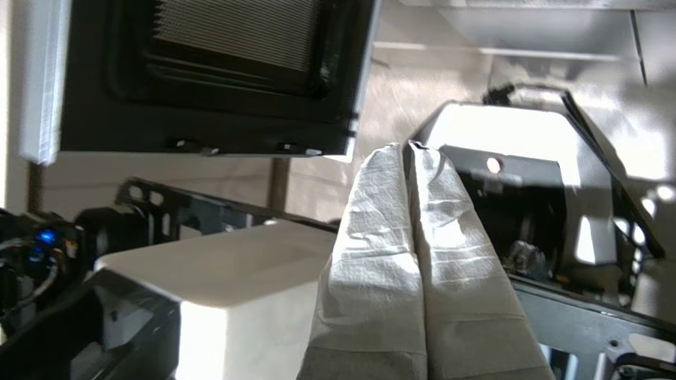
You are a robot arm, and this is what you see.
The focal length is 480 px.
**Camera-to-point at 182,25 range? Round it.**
30 cm

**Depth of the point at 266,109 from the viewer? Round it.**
36 cm

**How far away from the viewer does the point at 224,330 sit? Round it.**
32 cm

